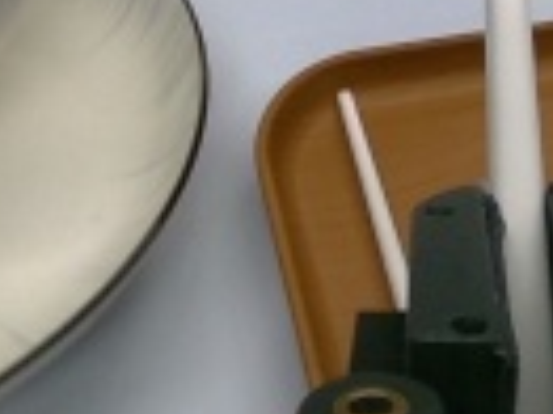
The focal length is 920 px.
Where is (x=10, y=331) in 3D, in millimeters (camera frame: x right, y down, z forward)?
(-55, 26, 204)

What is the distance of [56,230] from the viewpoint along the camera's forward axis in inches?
8.74

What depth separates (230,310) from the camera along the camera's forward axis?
0.215 meters

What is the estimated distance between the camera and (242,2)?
10.90 inches

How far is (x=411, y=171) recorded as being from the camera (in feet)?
0.762

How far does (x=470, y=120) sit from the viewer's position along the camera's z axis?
0.793 ft

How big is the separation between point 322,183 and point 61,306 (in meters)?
0.068

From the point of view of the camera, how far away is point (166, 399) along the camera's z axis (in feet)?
0.663

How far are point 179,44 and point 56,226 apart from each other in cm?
5.2

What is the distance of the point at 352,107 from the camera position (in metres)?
0.240

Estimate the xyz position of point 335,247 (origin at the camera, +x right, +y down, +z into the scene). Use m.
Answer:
(0.015, 0.010, 0.219)

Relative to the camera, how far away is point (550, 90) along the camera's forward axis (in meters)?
0.247

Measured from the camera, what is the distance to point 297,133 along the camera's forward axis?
0.239m

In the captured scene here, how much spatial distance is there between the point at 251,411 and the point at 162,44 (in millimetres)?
96

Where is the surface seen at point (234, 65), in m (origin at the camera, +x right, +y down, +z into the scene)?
(-0.011, -0.039, 0.261)
